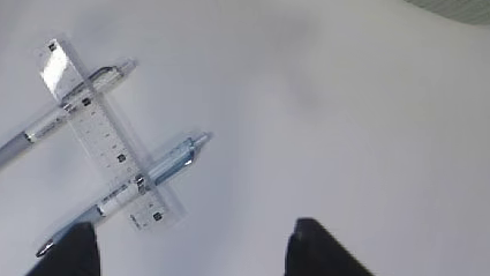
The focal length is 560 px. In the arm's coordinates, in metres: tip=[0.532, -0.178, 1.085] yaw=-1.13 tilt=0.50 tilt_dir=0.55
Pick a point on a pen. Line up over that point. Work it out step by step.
Pen: pixel (182, 156)
Going straight down, the gripper lands at: (205, 179)
Error right in the picture: about -0.016 m
Error up in the picture: about 0.017 m
Picture right, in the arm's axes = (cos(yaw), sin(yaw)) = (cos(-1.13), sin(-1.13)) = (0.427, -0.904)
Picture up, in the arm's axes = (-sin(yaw), cos(yaw)) = (0.904, 0.427)
Move = error right * picture right + error up * picture up = -0.016 * (0.427, -0.904) + 0.017 * (0.904, 0.427) = (0.009, 0.022) m
New position = tip + move = (0.532, -0.178) + (0.009, 0.022) = (0.541, -0.156) m
Distance to move = sqrt(0.009^2 + 0.022^2) = 0.024 m
Lined up to begin with (within 0.02 m)? 0.024 >= 0.02, so no
